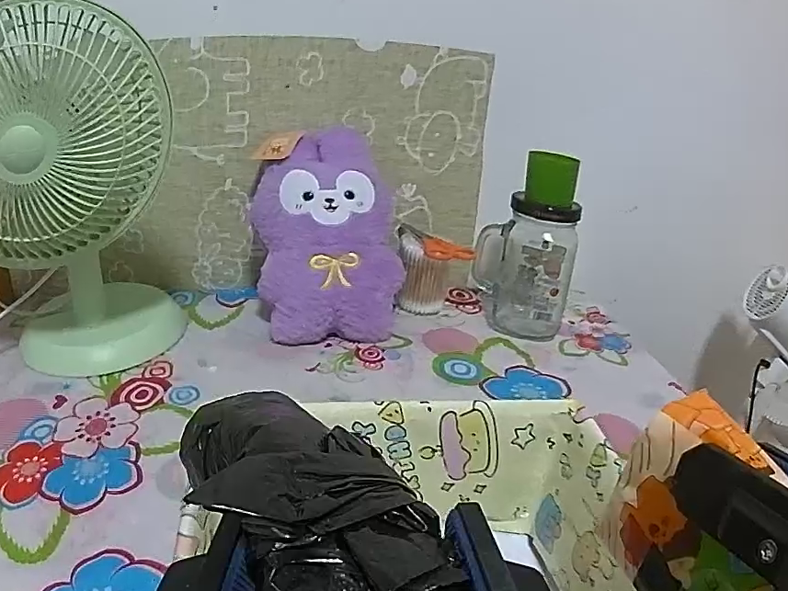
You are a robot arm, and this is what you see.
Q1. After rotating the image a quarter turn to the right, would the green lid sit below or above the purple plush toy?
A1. below

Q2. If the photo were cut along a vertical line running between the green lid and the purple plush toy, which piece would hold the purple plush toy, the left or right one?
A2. left

